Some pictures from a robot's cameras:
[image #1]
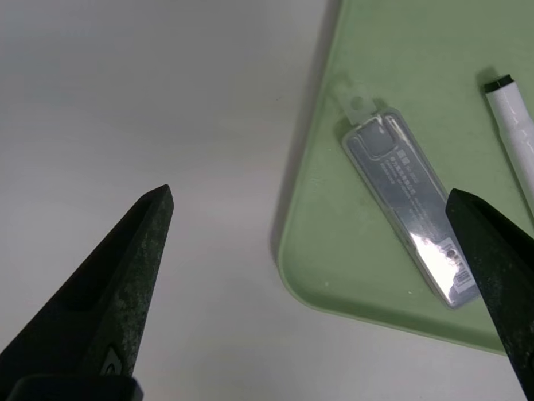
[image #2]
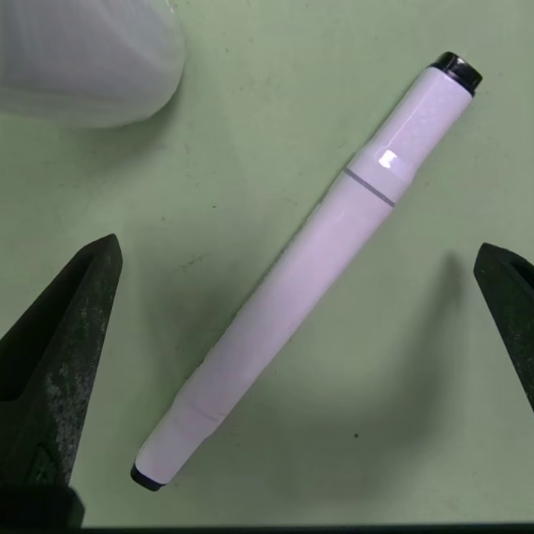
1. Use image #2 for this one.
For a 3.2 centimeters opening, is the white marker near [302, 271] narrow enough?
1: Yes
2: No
1: Yes
